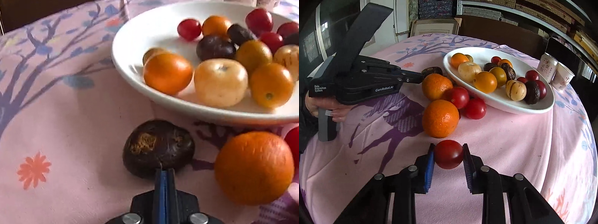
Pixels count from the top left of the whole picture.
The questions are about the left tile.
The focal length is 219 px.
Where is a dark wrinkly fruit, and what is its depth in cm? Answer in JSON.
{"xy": [158, 146], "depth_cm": 13.6}
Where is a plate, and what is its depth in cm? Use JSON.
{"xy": [205, 112], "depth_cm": 13.3}
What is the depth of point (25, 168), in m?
0.15
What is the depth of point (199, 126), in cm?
17.1
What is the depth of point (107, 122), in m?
0.18
